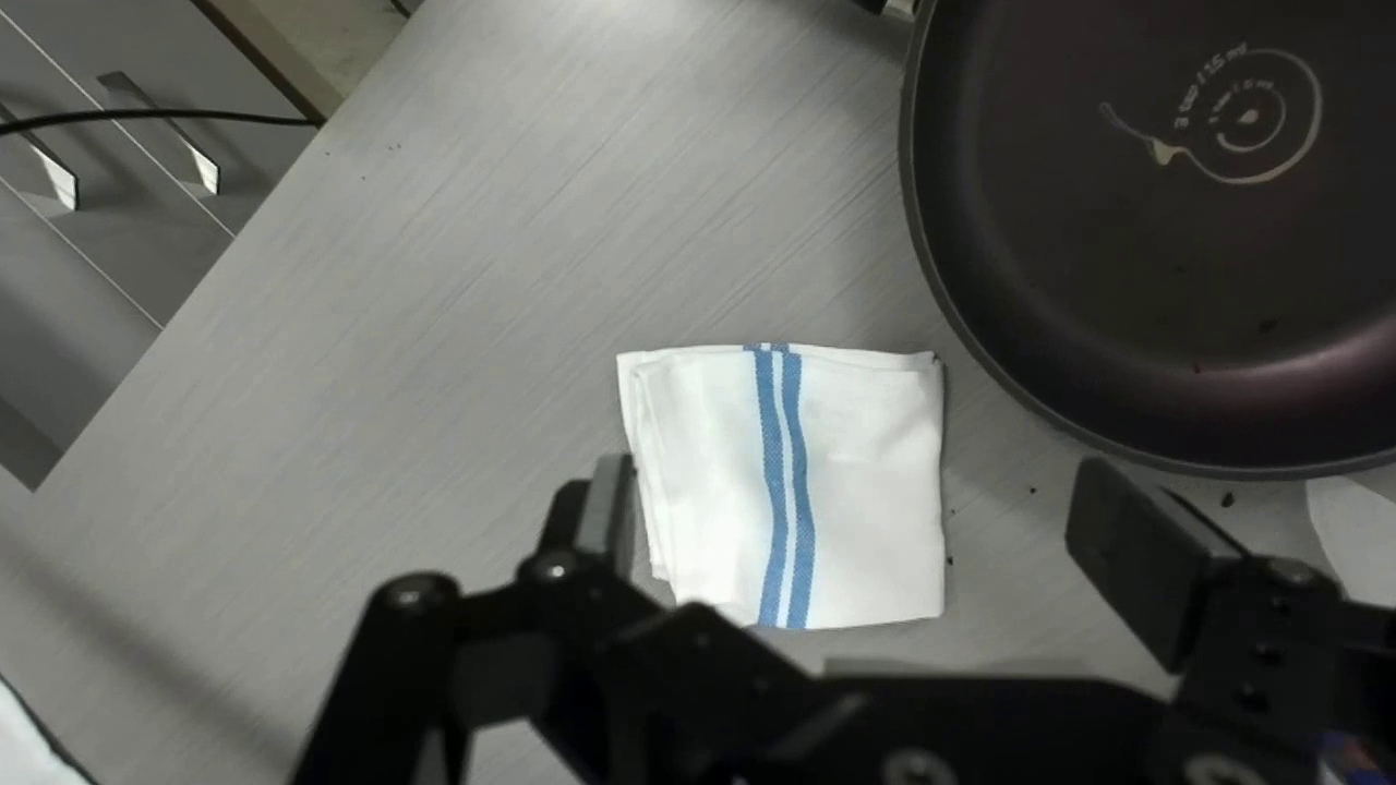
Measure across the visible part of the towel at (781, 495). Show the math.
True size: about 14.6 cm
Opposite edges: (780, 343), (782, 626)
Apparent size = sqrt((782 - 780)^2 + (626 - 343)^2) = 283 px
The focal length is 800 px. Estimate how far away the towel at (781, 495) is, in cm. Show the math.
Distance from the camera = focal length * true size / apparent size = 800 * 14.6 / 283 = 41.3 cm
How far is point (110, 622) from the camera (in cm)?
55.2
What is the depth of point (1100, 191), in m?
0.369
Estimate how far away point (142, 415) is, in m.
0.496
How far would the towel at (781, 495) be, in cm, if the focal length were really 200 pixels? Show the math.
Distance from the camera = focal length * true size / apparent size = 200 * 14.6 / 283 = 10.3 cm
